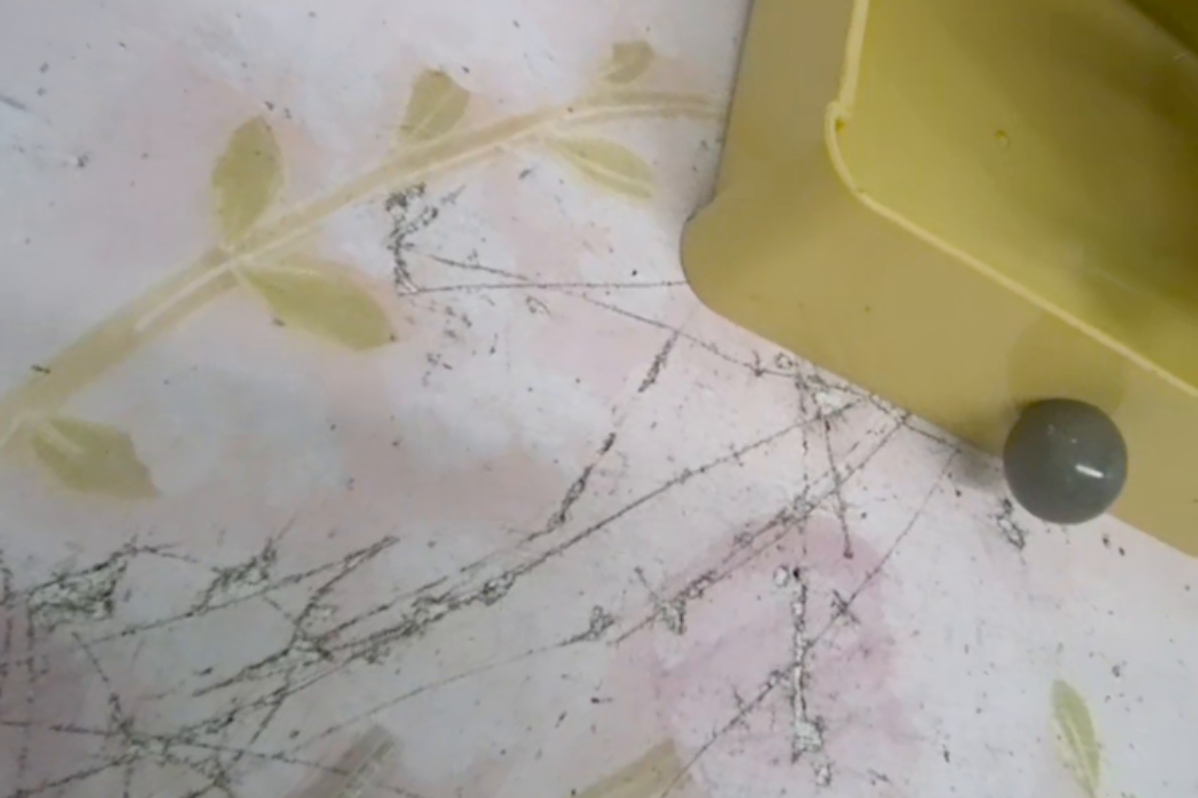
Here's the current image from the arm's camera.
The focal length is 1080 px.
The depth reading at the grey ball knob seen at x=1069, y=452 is 10.1 inches.
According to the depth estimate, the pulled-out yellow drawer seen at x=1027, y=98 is 13.7 inches from the camera.
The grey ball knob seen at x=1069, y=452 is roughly 1.1 inches across.
